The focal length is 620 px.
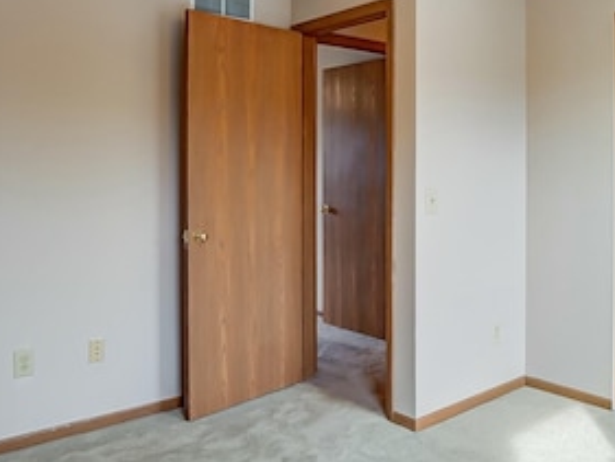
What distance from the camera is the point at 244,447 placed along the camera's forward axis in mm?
2972

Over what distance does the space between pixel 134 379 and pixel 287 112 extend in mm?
1649

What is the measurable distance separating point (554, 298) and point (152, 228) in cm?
224

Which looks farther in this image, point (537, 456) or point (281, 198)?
point (281, 198)

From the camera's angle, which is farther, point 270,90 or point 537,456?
point 270,90

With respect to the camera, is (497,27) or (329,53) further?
(329,53)

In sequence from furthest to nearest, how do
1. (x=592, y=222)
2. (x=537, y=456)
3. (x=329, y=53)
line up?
(x=329, y=53) → (x=592, y=222) → (x=537, y=456)

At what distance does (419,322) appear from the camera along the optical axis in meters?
3.07

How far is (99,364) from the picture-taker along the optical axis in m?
3.35

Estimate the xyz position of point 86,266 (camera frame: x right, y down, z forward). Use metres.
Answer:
(-1.05, 0.16, 3.29)

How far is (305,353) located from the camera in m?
3.87

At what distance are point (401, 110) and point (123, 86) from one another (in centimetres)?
142

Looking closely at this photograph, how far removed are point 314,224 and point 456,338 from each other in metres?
1.14

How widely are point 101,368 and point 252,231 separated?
39.5 inches

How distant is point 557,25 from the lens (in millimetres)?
3288

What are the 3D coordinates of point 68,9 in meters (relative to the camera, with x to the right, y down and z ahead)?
(-1.12, -1.07, 3.15)

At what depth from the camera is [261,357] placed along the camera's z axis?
3.62 m

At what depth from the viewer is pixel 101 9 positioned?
3236 millimetres

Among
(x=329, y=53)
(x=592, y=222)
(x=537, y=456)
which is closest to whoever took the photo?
(x=537, y=456)

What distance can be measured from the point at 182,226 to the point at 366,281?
1812mm

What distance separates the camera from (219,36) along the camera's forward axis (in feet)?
10.9

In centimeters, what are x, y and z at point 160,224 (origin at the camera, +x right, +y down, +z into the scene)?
(-75, -4, 349)

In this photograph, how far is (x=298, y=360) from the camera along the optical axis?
382 centimetres
